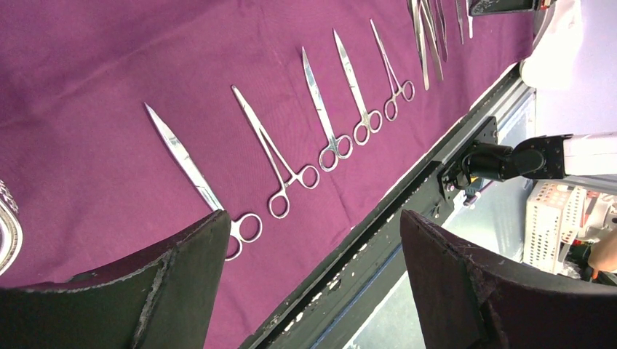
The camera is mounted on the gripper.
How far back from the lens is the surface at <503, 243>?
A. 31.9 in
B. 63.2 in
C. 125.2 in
A

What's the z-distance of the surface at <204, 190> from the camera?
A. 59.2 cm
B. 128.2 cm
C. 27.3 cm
C

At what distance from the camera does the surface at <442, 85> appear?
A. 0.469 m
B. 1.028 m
A

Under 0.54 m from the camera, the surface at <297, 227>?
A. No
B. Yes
B

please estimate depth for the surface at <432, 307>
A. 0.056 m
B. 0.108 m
B

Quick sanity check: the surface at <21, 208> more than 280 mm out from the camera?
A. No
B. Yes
A

